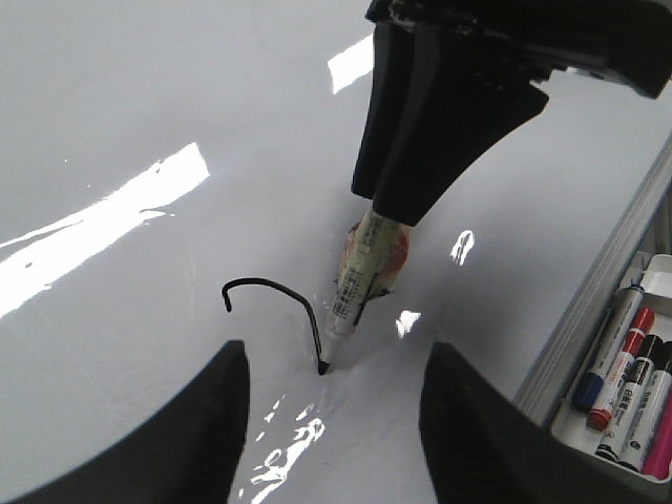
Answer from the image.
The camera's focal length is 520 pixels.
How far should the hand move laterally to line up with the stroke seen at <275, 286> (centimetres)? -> Left by 3 cm.
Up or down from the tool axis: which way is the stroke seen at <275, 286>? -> Down.
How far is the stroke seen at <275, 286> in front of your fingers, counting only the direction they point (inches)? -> Roughly 5 in.
